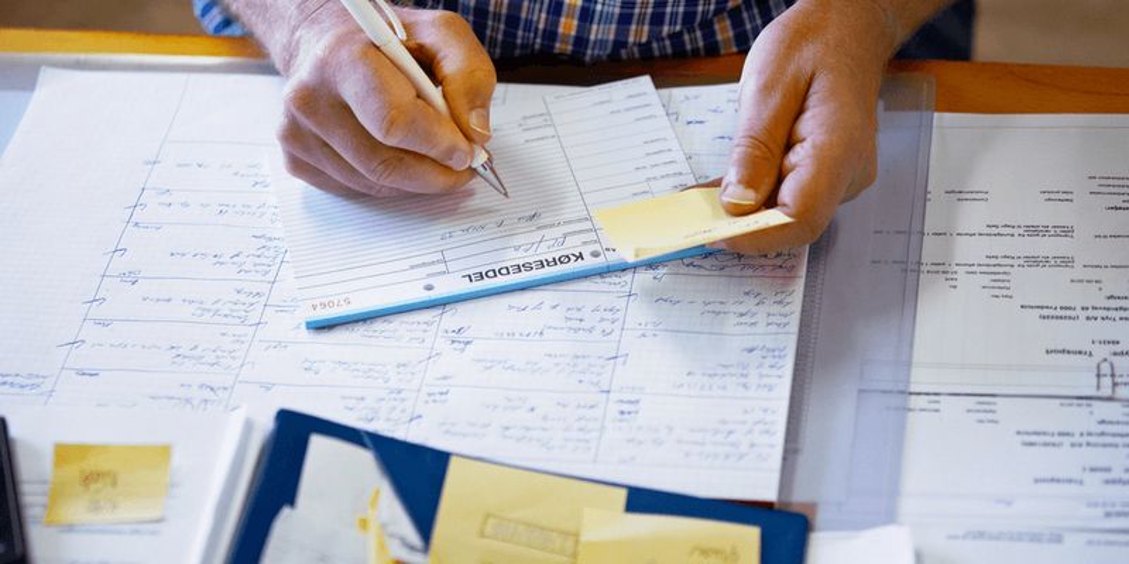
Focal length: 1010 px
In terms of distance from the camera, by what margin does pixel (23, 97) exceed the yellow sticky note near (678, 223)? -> I'd say 10.1 centimetres.
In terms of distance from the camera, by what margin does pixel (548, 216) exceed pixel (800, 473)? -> I'd say 7.6 centimetres.
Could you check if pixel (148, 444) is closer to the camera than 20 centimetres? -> No.
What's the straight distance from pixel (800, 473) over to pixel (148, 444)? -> It comes to 23.8 centimetres.
